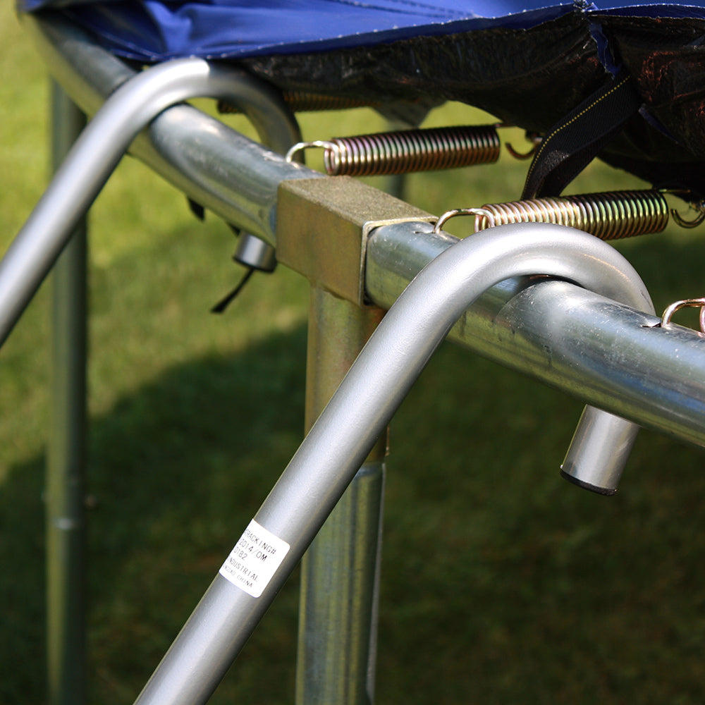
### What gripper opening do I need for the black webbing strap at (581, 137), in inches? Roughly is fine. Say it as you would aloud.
one inch

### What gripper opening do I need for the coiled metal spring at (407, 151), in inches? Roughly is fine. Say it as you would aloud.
one inch

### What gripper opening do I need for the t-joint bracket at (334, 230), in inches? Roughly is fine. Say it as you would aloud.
three inches

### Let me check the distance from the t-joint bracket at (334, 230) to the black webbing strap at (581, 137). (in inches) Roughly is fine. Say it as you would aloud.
five inches

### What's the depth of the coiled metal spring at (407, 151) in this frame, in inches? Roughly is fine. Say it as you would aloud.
thirty-three inches

